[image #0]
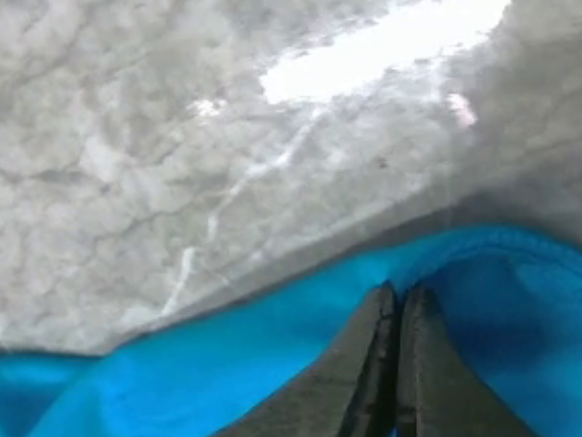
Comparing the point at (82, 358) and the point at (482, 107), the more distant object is the point at (82, 358).
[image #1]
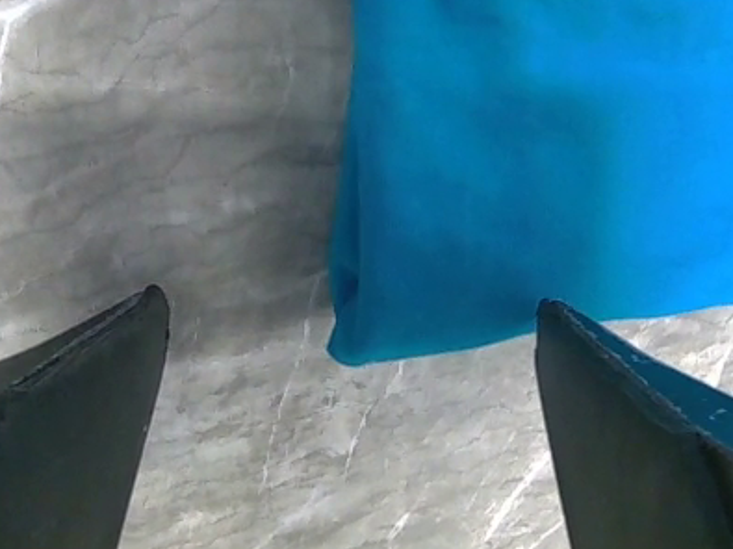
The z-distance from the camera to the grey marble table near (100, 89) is 5.1 inches.
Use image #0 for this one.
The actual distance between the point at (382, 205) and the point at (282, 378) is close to 2.2 inches.
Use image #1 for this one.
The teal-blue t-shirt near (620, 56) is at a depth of 6.1 inches.
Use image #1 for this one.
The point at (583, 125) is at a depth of 6.3 inches.
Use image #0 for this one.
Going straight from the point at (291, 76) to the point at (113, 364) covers 4.7 inches.
